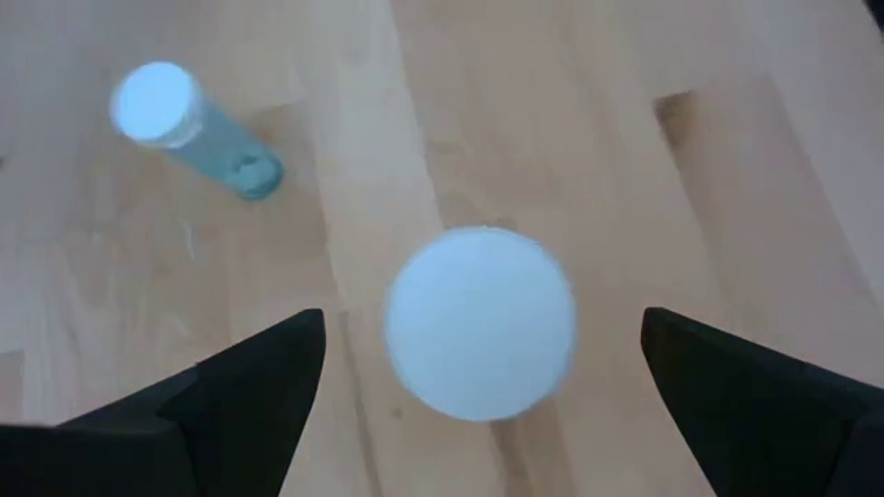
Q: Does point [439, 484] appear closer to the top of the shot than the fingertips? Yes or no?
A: No.
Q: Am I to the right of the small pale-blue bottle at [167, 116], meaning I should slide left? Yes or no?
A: Yes.
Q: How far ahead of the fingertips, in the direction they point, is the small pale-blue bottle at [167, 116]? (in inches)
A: 1.7 in.
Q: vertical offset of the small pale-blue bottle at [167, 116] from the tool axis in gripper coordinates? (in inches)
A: Up by 1.9 in.
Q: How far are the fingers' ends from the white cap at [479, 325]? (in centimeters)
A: 0.8 cm.
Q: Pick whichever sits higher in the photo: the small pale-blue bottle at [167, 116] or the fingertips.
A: The small pale-blue bottle at [167, 116].
